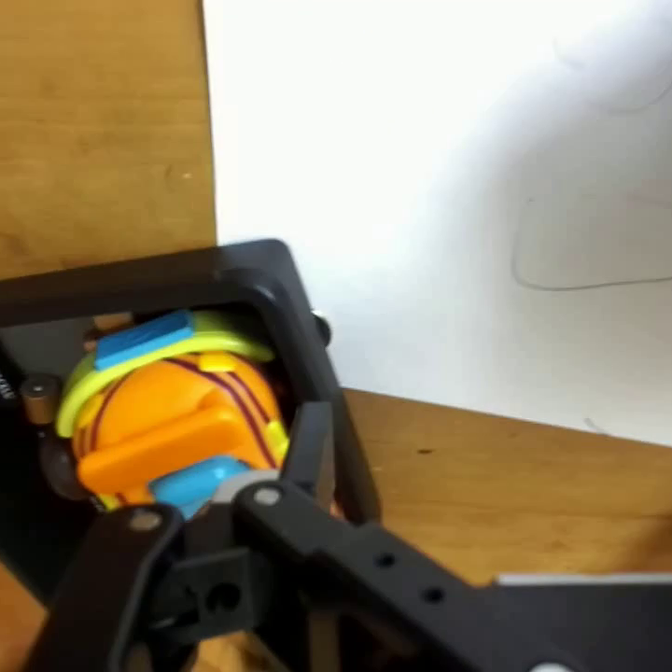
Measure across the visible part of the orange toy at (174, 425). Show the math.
Actual size ≈ 6.2 cm
Edge pixels: (74, 452), (274, 399)
Size in pixels = √((274 - 74)² + (452 - 399)²) = 207 px
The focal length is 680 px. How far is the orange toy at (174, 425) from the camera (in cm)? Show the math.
Distance = focal length × actual size / size in pixels = 680 × 6.2 / 207 = 20.4 cm
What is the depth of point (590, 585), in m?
0.097
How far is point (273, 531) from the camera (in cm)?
10.6
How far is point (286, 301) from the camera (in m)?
0.198
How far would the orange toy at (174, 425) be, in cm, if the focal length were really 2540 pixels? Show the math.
Distance = focal length × actual size / size in pixels = 2540 × 6.2 / 207 = 76.1 cm
